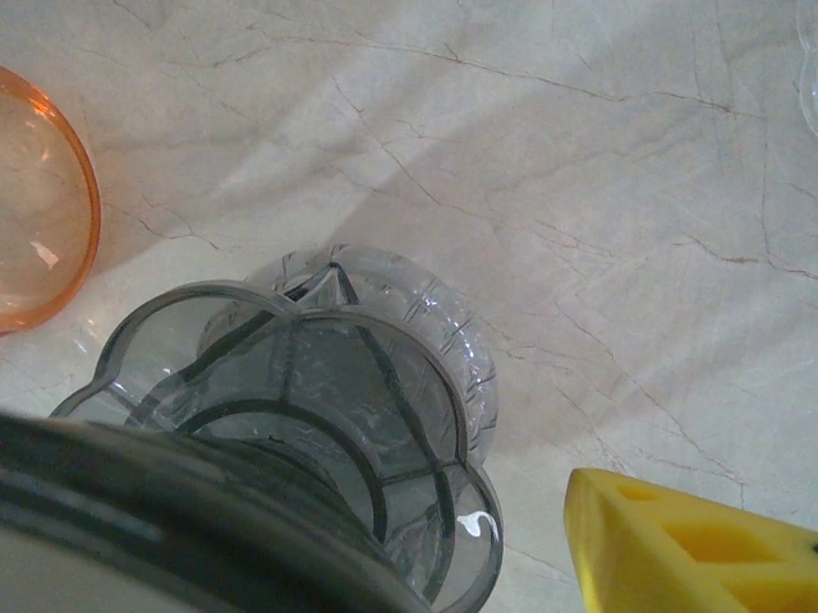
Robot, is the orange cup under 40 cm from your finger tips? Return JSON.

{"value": true}

